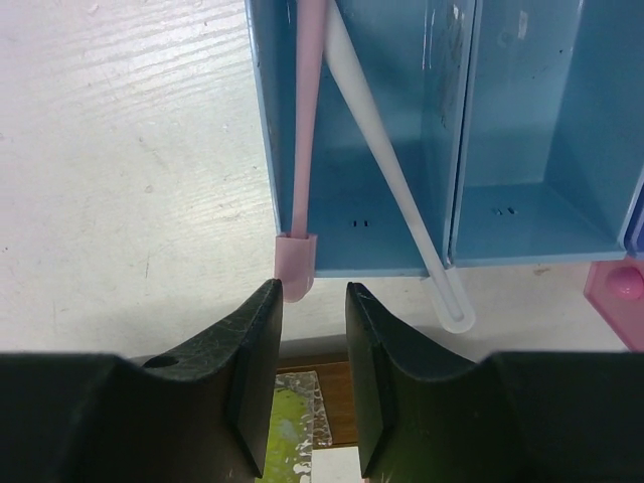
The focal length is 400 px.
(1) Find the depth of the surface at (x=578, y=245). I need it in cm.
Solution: 17.3 cm.
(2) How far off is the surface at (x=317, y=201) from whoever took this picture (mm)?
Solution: 232 mm.
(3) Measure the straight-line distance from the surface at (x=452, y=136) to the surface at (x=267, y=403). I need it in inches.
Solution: 4.4 in.
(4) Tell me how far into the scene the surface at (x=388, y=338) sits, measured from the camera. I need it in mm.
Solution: 88 mm.
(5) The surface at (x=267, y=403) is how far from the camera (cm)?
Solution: 10.9 cm.
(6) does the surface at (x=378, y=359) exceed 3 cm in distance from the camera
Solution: Yes.
